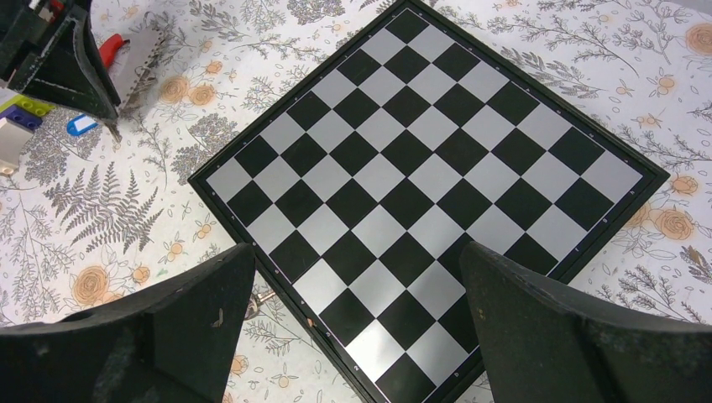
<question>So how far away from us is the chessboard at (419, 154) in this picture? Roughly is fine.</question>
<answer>approx. 34 cm</answer>
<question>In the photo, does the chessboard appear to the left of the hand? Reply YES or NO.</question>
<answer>NO</answer>
